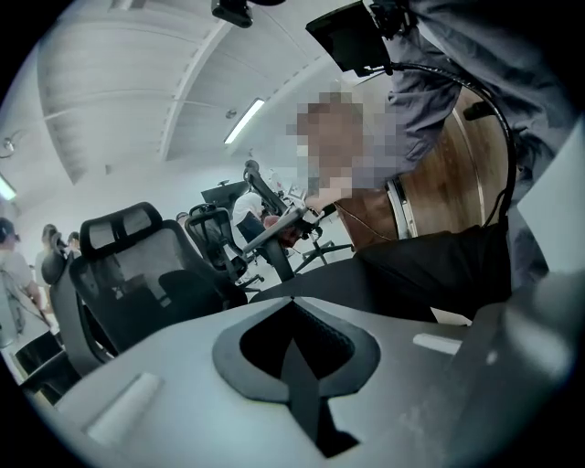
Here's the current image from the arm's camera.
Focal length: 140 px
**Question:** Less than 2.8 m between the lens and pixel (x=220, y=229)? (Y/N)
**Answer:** Y.

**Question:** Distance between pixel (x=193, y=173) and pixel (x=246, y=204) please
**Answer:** Close to 1.72 m.

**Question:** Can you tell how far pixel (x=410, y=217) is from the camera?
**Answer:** Maybe 0.48 m.

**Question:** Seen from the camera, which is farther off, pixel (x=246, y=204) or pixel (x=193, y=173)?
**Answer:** Farther: pixel (x=193, y=173)

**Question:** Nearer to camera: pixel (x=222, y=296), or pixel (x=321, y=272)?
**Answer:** Looks like pixel (x=321, y=272).

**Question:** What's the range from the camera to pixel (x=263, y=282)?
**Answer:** About 1.71 m from the camera.

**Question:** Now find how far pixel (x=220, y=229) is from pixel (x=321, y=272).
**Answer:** My estimate is 1.31 m.

